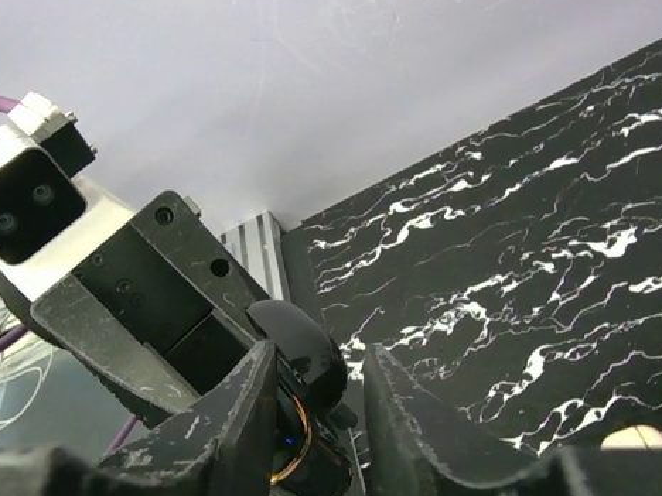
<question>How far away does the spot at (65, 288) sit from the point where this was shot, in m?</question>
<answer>~0.207 metres</answer>
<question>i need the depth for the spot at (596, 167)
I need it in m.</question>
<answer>~0.571 metres</answer>
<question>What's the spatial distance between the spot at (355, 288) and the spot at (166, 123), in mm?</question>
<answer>~299 millimetres</answer>
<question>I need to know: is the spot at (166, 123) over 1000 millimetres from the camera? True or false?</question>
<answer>false</answer>
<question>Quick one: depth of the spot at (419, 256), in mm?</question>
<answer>~602 millimetres</answer>
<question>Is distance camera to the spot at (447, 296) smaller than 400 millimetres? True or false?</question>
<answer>false</answer>
